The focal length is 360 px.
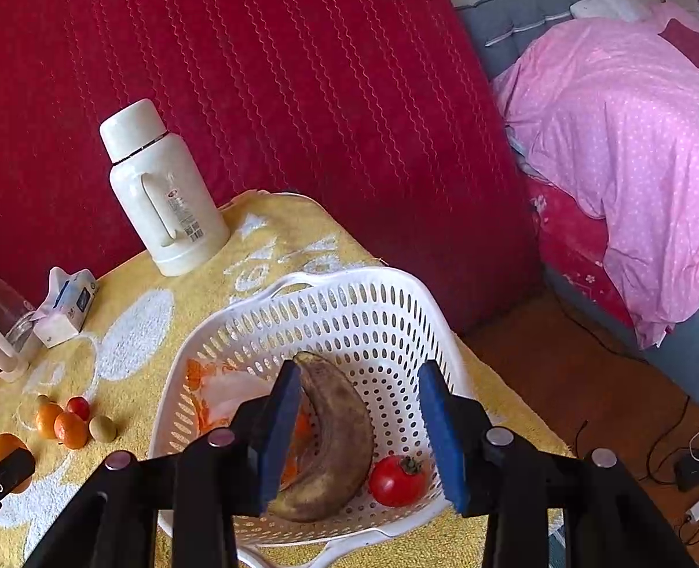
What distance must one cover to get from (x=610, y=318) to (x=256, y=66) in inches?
48.03

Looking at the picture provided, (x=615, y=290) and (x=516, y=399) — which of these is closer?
(x=516, y=399)

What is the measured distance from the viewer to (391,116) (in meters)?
0.882

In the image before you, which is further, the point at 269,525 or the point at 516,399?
the point at 516,399

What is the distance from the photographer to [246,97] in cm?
79.1

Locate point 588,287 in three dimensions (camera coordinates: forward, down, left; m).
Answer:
(0.910, 0.011, -0.728)

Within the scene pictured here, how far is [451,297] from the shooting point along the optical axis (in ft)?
3.530

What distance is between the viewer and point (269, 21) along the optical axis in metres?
0.740

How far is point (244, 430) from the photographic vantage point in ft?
0.279

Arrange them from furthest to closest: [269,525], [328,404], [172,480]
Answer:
[328,404], [269,525], [172,480]

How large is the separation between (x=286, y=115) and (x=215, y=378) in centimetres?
79.5

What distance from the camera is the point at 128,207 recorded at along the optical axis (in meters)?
0.410

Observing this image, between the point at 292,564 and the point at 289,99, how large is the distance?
3.031 ft

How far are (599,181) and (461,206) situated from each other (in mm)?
418

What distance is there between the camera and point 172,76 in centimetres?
72.3

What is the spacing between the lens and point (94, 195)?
0.743 meters

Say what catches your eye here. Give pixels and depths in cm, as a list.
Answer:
- brown banana [335,435]: 18.9 cm
- basket [361,319]: 23.9 cm
- floor [612,414]: 73.0 cm
- pink-covered bed [639,145]: 59.0 cm
- orange-printed bag [222,394]: 19.3 cm
- red tomato [397,480]: 16.3 cm

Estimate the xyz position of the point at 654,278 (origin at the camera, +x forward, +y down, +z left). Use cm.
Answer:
(63.7, -1.2, -74.8)
